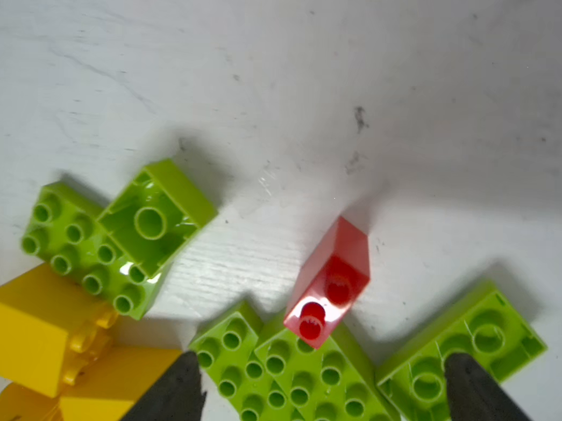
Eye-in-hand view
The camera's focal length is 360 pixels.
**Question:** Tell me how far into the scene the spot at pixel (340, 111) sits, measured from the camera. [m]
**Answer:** 0.147 m

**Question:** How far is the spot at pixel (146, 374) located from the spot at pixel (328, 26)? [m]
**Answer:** 0.165 m

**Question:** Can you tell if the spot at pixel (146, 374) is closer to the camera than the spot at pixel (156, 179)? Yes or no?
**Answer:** no

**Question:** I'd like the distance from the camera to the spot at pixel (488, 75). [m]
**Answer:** 0.133 m

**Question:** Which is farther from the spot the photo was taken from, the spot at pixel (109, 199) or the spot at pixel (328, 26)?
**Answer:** the spot at pixel (109, 199)

